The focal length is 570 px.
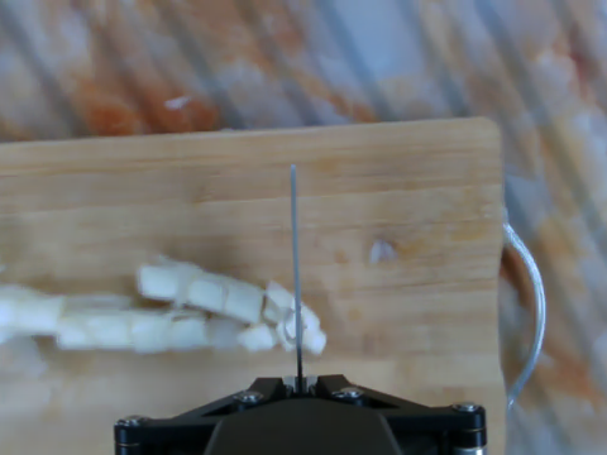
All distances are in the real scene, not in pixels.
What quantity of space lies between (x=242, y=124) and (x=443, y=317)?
165 mm

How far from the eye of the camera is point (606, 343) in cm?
36.2

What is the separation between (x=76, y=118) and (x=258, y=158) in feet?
0.357

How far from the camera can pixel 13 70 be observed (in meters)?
0.327

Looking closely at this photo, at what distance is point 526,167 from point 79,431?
31.1 cm

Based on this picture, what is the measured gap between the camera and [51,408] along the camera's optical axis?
33.5 cm

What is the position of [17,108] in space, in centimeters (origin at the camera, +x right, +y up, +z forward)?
(-16.4, 6.8, 33.0)

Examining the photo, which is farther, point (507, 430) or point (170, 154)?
point (507, 430)

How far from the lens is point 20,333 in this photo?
31.0 centimetres

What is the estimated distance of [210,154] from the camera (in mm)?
322

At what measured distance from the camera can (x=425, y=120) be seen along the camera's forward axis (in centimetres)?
32.7

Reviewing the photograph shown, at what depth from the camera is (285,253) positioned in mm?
329

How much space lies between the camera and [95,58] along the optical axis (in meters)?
0.329

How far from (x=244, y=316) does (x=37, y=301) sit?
4.43 inches

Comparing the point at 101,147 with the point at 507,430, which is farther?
the point at 507,430

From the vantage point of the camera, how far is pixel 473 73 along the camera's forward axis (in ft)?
1.116

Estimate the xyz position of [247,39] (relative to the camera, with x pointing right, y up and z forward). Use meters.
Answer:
(-0.032, 0.108, 0.332)

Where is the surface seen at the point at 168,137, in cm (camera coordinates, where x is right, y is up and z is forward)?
(-7.5, 5.1, 32.1)

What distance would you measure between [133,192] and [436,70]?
190mm

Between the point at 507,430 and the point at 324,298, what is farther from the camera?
the point at 507,430

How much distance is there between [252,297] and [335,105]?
123 mm
